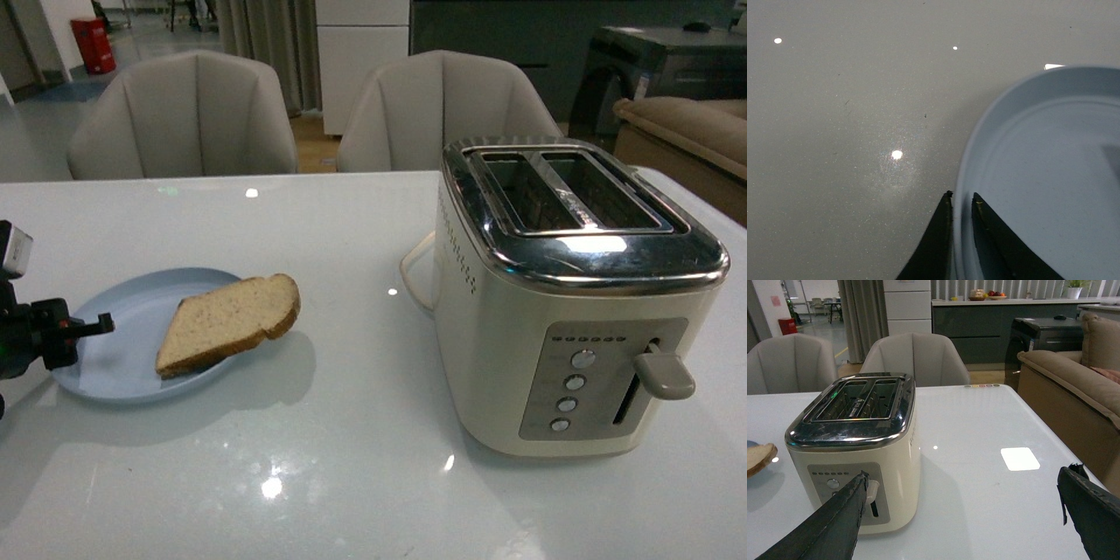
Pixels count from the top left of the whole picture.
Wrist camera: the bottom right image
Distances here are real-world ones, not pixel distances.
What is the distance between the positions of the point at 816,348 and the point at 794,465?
89.7 centimetres

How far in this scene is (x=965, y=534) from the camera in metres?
0.363

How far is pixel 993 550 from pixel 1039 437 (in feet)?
1.129

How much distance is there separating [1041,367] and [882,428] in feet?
4.792

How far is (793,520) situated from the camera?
0.389 meters

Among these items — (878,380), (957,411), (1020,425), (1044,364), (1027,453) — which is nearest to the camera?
(878,380)

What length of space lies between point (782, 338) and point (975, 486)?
1.070m

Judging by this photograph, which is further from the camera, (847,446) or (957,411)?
(957,411)

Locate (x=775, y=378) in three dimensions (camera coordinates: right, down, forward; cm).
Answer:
(-71.8, -20.1, 104.1)

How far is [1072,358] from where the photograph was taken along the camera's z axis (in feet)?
5.371

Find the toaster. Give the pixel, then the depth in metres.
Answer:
[854,449], 0.250 metres

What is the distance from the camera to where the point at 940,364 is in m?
1.042

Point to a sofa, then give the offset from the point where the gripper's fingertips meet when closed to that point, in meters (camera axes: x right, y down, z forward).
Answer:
(1064, 385), offset (0.693, -0.224, 1.137)

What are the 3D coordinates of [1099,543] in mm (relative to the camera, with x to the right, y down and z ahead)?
(56, 41, 78)

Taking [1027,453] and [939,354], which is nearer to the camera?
[1027,453]

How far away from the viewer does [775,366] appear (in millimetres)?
1023

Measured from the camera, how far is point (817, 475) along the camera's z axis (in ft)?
0.872

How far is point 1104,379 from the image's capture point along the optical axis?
3.620 ft

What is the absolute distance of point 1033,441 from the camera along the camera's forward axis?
573 mm
